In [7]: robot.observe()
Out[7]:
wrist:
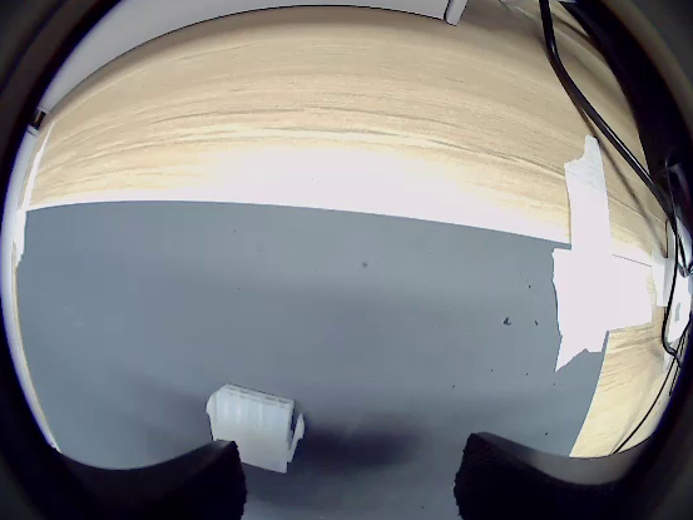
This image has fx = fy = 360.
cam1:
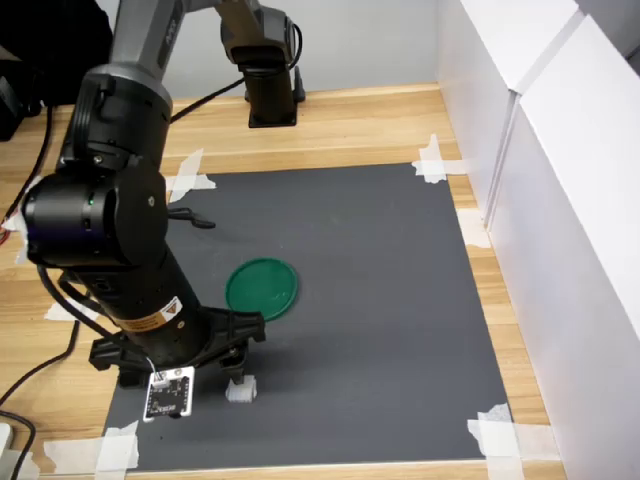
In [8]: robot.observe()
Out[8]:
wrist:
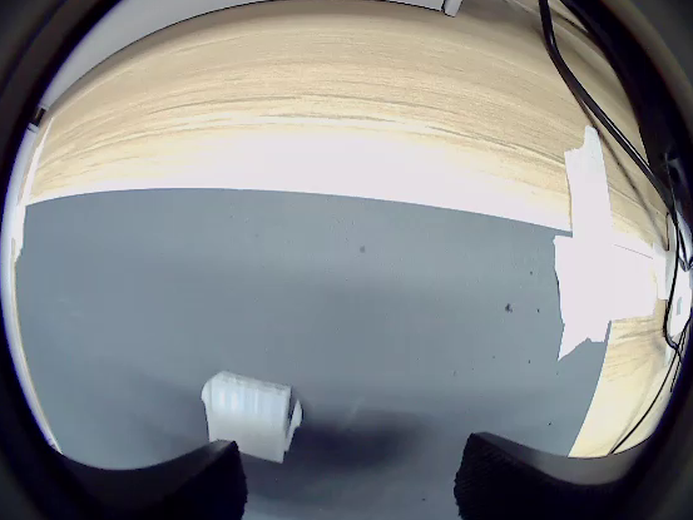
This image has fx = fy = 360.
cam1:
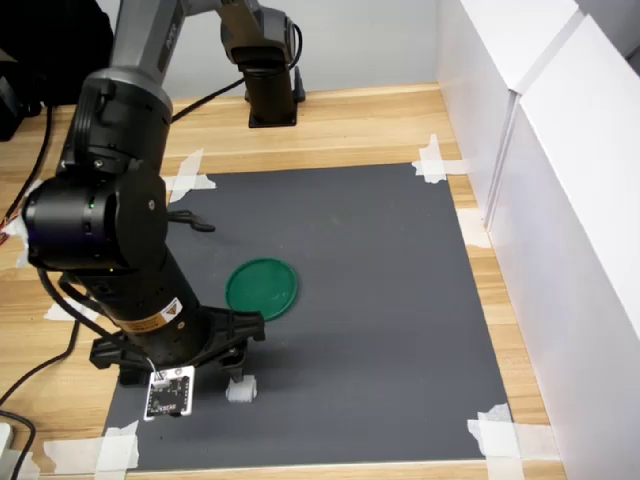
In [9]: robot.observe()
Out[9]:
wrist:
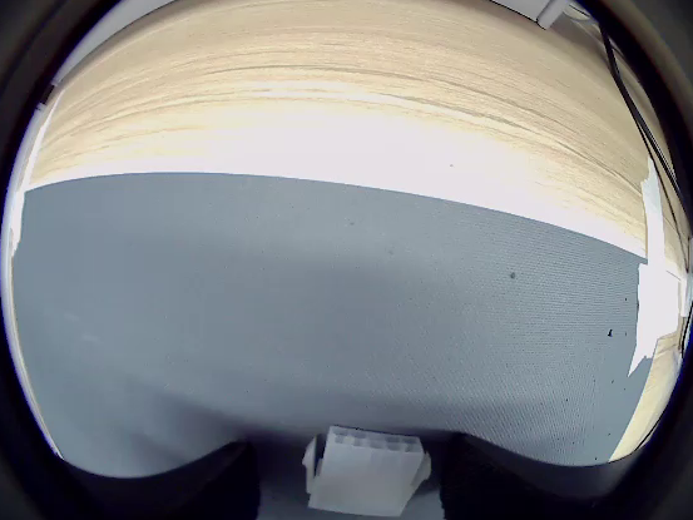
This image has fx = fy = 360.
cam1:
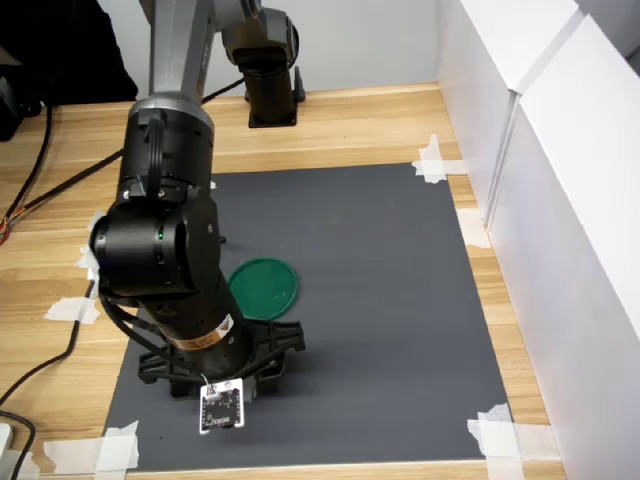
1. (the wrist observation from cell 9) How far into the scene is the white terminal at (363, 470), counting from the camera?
Close to 0.066 meters.
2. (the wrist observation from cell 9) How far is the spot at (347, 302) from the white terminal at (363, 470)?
My estimate is 0.041 meters.
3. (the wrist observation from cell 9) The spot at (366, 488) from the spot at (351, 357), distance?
I'd say 0.035 meters.
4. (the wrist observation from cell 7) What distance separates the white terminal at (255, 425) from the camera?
I'd estimate 0.089 meters.
